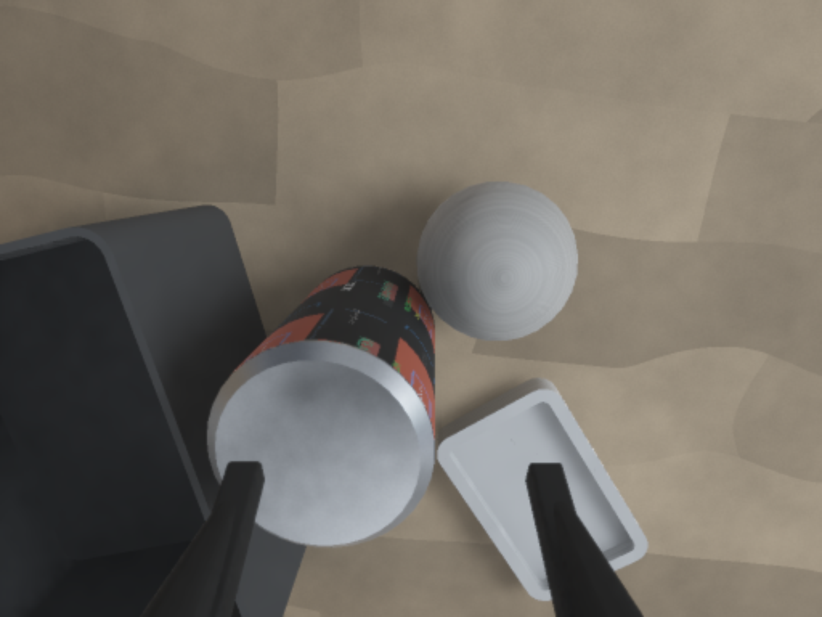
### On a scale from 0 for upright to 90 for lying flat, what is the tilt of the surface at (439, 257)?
Around 41 deg

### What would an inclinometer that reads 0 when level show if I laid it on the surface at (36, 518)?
Around 90 deg

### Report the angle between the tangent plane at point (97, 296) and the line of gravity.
Around 90 deg

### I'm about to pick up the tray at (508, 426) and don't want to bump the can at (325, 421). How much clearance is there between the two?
Around 32 millimetres

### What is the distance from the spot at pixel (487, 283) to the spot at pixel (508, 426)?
Around 107 millimetres

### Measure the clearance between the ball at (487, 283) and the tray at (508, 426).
Around 39 millimetres

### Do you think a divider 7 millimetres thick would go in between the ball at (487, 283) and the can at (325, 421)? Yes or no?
No

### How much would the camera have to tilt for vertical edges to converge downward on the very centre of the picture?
Around 15 deg

